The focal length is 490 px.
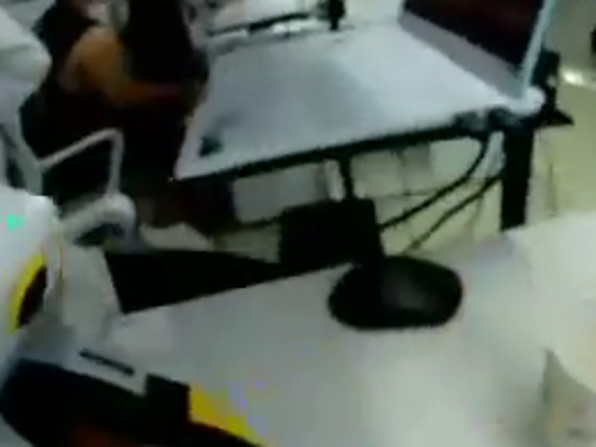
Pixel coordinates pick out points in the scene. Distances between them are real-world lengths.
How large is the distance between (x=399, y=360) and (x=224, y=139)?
7.73 inches

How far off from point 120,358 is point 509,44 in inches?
12.46

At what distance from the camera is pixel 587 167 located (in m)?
2.060

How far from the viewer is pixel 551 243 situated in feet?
1.317

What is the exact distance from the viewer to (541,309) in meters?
0.332

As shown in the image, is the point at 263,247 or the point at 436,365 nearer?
the point at 436,365

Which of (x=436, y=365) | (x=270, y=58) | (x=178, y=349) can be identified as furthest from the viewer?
(x=270, y=58)

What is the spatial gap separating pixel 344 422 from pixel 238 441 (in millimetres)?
97

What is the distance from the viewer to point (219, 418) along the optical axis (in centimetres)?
21.4

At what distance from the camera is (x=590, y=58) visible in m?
3.739

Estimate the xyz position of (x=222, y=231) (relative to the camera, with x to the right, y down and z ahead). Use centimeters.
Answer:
(-30.8, 2.7, 195.3)

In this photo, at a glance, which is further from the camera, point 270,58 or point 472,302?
point 270,58

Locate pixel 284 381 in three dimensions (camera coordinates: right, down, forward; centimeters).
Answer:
(-1.3, 10.6, 32.3)

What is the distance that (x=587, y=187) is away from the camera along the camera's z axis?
6.214 feet

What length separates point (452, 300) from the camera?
337 millimetres

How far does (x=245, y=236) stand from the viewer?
6.294 feet

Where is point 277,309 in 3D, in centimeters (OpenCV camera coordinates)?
(-1.8, 6.8, 38.7)

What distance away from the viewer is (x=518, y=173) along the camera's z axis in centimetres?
50.9

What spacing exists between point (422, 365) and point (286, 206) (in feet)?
5.092

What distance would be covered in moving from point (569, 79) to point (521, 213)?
348.7 centimetres

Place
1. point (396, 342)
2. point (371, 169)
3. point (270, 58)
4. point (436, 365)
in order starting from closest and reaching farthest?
1. point (436, 365)
2. point (396, 342)
3. point (270, 58)
4. point (371, 169)

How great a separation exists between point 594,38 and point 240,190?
12.147ft

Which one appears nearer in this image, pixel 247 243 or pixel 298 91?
pixel 298 91
